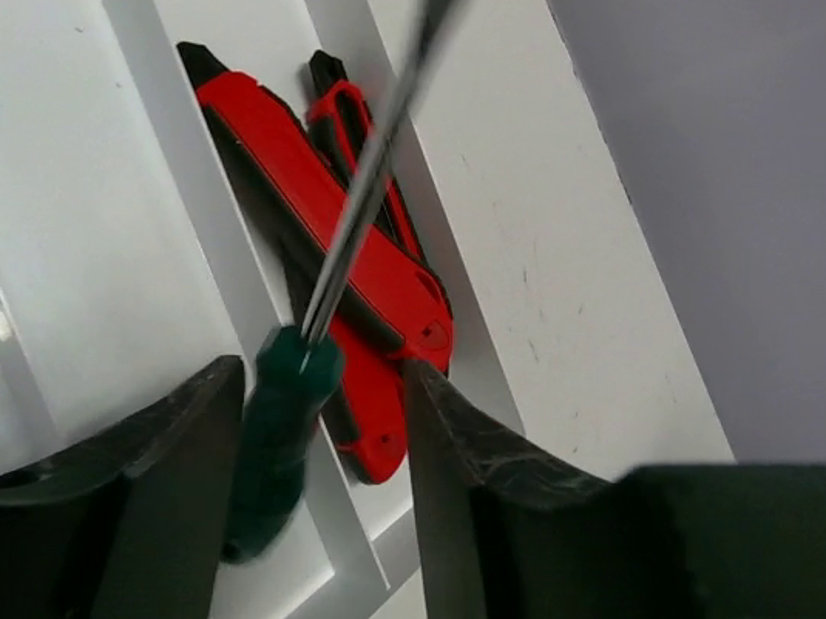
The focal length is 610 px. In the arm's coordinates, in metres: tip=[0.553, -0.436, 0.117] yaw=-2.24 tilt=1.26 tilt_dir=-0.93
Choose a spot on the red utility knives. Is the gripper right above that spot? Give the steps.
Red utility knives: pixel (309, 190)
Spot straight below the gripper: (306, 375)
Error right in the picture ≈ 0.031 m
Error up in the picture ≈ 0.079 m
Picture right, in the arm's axes = (cos(yaw), sin(yaw)) = (cos(-2.24), sin(-2.24)) = (-0.620, -0.784)
Picture up, in the arm's axes = (-sin(yaw), cos(yaw)) = (0.784, -0.620)
Move = error right × picture right + error up × picture up = 0.031 × (-0.620, -0.784) + 0.079 × (0.784, -0.620) = (0.043, -0.073) m
Target = tip + move = (0.553, -0.436) + (0.043, -0.073) = (0.596, -0.509) m
Length of the move = √(0.043² + (-0.073)²) = 0.085 m
Lined up (within 0.02 m)? 0.085 ≥ 0.02, so no
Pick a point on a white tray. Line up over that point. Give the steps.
White tray: pixel (47, 159)
Spot straight below the gripper: (306, 375)
Error right in the picture ≈ -0.054 m
Error up in the picture ≈ 0.076 m
Picture right, in the arm's axes = (cos(yaw), sin(yaw)) = (cos(-2.24), sin(-2.24)) = (-0.620, -0.784)
Picture up, in the arm's axes = (-sin(yaw), cos(yaw)) = (0.784, -0.620)
Move = error right × picture right + error up × picture up = -0.054 × (-0.620, -0.784) + 0.076 × (0.784, -0.620) = (0.093, -0.005) m
Target = tip + move = (0.553, -0.436) + (0.093, -0.005) = (0.646, -0.441) m
Length of the move = √(0.093² + (-0.005)²) = 0.093 m
Lined up already (within 0.02 m)? 0.093 ≥ 0.02, so no
